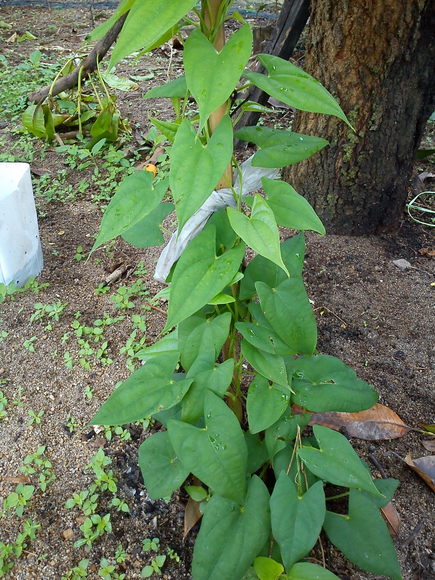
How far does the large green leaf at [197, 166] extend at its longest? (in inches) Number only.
5.2
